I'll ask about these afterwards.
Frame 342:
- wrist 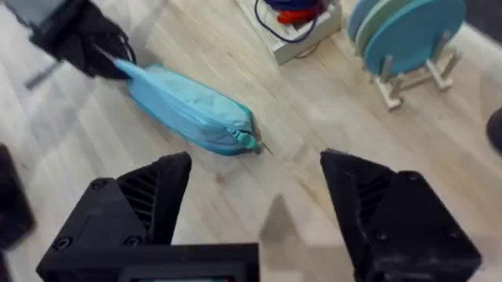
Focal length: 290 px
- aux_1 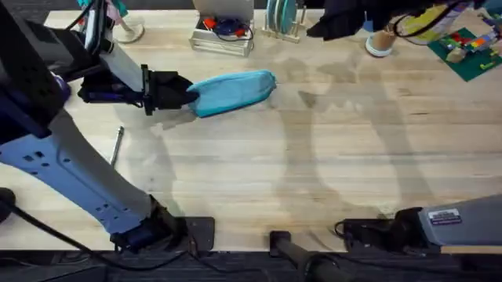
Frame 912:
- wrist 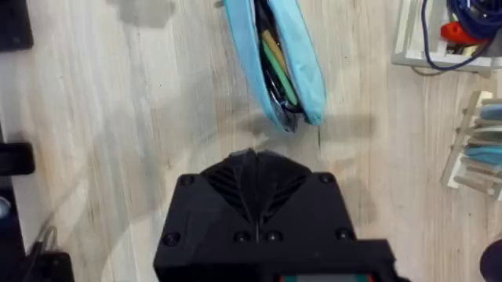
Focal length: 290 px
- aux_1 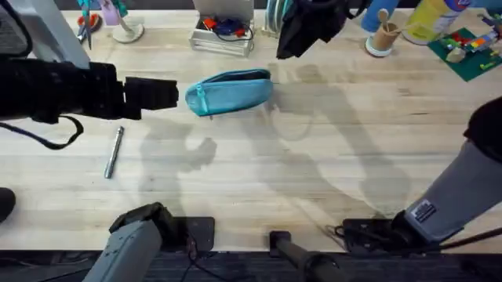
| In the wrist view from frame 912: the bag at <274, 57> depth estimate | 343 mm. |
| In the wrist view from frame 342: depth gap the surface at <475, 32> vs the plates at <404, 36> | 62 mm. |
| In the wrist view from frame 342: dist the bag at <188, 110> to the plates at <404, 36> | 268 mm. |
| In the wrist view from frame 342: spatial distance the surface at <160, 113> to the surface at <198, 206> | 149 mm. |
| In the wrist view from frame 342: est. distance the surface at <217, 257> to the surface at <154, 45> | 512 mm. |
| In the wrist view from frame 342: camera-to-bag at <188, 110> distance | 365 mm. |
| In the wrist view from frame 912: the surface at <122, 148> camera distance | 403 mm. |
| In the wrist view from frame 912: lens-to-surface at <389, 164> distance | 384 mm. |
